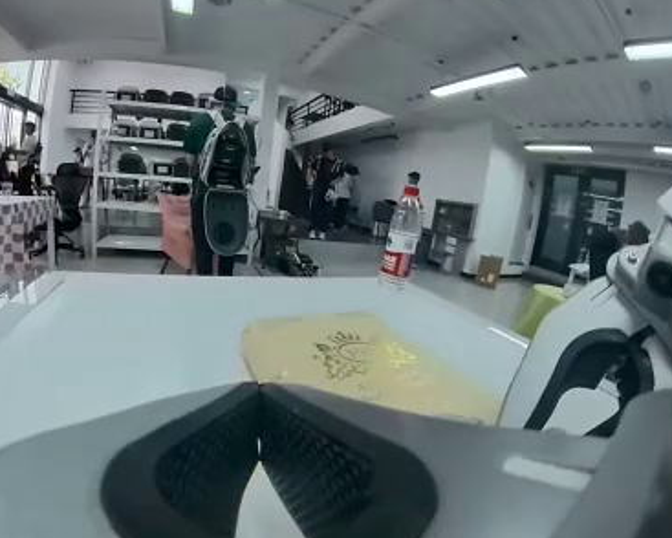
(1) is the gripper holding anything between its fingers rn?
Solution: No, there's nothing between the fingers.
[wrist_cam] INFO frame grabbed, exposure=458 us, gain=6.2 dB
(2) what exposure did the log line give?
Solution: 458 us
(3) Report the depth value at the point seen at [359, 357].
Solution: 0.261 m
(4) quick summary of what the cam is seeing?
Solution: A dark two-fingered gripper over a white table with a flat yellowish item and a red-capped bottle, in a large room with shelves and people behind.
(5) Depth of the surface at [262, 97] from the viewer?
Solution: 3.482 m
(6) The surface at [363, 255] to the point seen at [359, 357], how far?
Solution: 4.921 m
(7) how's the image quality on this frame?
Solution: A bit soft, with washed-out colours
